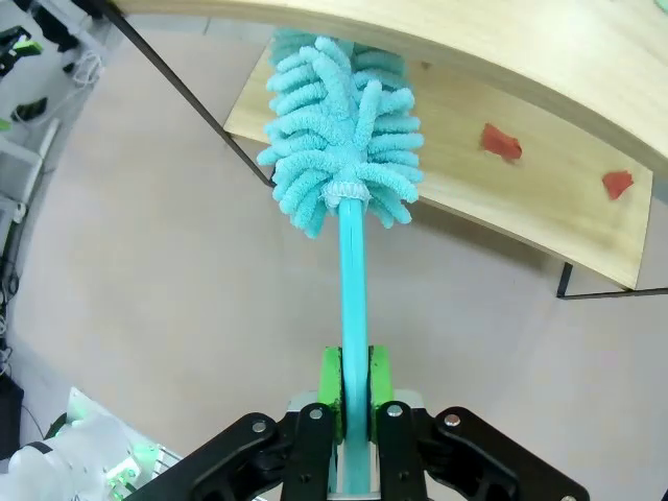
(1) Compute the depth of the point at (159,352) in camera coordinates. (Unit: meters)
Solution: roughly 0.467 meters
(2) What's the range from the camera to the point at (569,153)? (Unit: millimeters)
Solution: roughly 276 millimeters
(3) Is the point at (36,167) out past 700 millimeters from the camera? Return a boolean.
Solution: true
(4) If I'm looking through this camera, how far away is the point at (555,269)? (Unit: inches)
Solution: roughly 16.5 inches
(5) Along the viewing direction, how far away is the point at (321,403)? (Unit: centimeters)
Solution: roughly 10.7 centimeters
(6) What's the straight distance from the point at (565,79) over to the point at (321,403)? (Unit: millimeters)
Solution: roughly 136 millimeters
